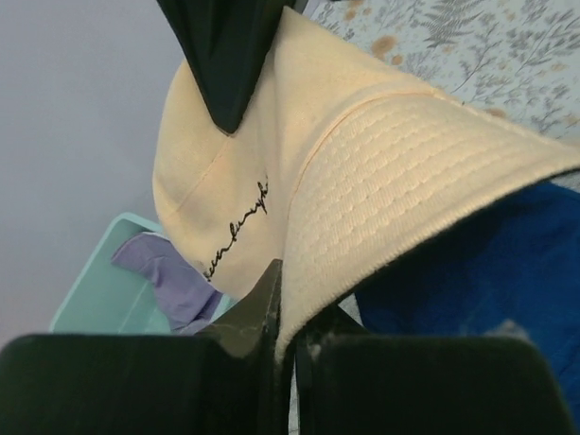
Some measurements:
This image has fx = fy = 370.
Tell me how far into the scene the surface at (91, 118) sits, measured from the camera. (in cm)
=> 56.8 centimetres
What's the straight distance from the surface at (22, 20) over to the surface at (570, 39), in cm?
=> 72.3 centimetres
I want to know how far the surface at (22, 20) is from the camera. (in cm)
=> 47.7 centimetres
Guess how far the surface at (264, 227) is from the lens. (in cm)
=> 15.3 centimetres
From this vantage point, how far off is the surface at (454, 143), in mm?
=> 81 millimetres
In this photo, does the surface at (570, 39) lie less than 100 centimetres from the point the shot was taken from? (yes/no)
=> yes
